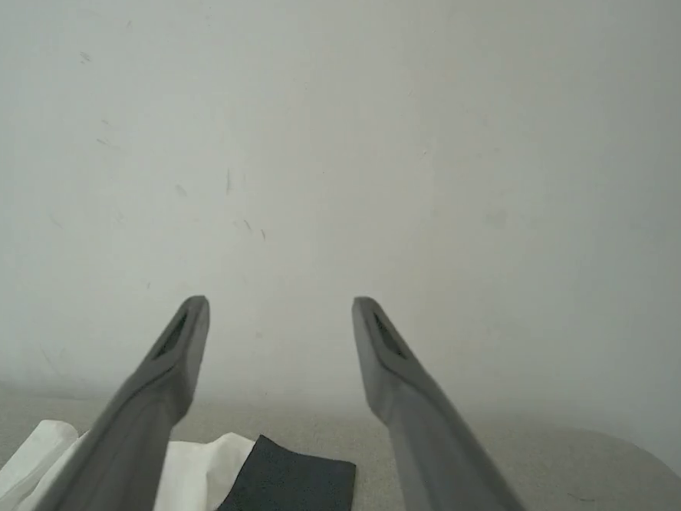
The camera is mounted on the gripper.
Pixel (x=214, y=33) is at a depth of 360 millimeters.
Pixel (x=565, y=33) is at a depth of 358 millimeters.
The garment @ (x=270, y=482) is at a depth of 337 millimeters.
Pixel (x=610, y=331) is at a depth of 483 millimeters.
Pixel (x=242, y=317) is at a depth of 503 millimeters.
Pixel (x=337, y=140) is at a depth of 400 millimeters.
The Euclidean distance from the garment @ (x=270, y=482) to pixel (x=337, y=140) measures 339 millimeters.
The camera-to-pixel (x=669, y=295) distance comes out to 461 millimeters.
